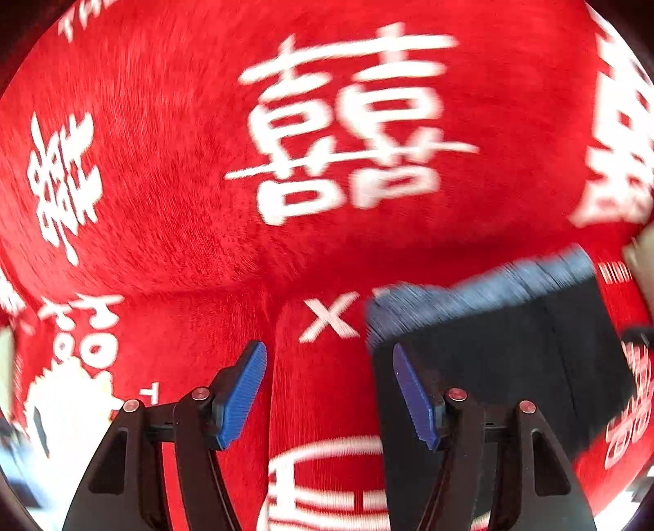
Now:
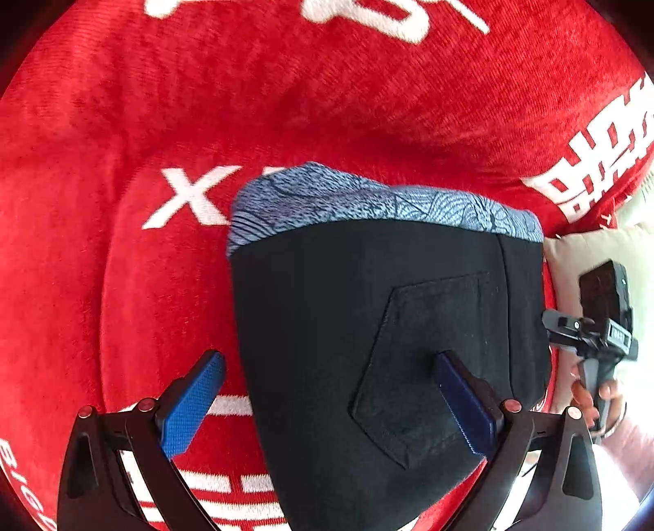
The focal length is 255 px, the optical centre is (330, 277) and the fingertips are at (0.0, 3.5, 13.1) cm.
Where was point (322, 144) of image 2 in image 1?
[407, 265]
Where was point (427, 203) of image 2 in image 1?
[474, 298]
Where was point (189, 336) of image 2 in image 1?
[337, 407]
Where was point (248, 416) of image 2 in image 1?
[378, 455]
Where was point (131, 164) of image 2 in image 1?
[280, 299]
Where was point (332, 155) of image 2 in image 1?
[416, 269]
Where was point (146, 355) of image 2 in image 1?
[306, 421]
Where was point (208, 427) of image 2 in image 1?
[345, 463]
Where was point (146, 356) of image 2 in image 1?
[307, 422]
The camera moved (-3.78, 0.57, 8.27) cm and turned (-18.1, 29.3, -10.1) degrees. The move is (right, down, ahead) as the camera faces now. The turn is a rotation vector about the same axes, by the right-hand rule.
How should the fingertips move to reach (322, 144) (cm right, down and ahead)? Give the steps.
In image 1: (407, 265)
Lens distortion: too large to triangulate
Estimated depth ≈ 17.3 cm
Right of the camera ≈ -0.6 cm
Down from the camera ≈ -10.0 cm
From the fingertips = (right, down, depth) - fingertips = (-0.6, -10.0, 17.3) - (0.0, 3.5, 13.1) = (-0.6, -13.5, 4.2) cm
Between the fingers? no
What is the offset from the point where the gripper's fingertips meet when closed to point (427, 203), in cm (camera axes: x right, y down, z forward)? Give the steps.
In image 1: (474, 298)
Lens distortion: too large to triangulate
Estimated depth ≈ 12.6 cm
Right of the camera ≈ 5.3 cm
Down from the camera ≈ -4.0 cm
From the fingertips = (right, down, depth) - fingertips = (5.3, -4.0, 12.6) - (0.0, 3.5, 13.1) = (5.3, -7.5, -0.5) cm
Between the fingers? no
